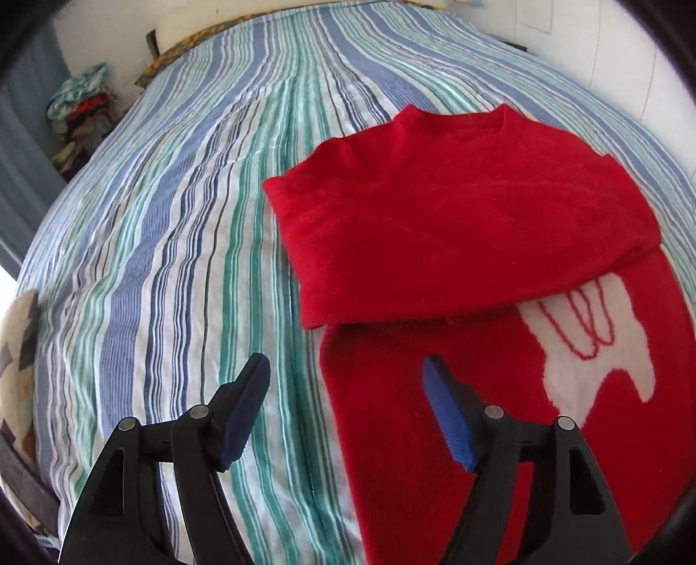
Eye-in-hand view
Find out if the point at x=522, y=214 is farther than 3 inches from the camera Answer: yes
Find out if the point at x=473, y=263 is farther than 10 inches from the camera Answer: no
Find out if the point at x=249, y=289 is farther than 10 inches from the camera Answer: no
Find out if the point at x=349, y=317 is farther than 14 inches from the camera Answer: no
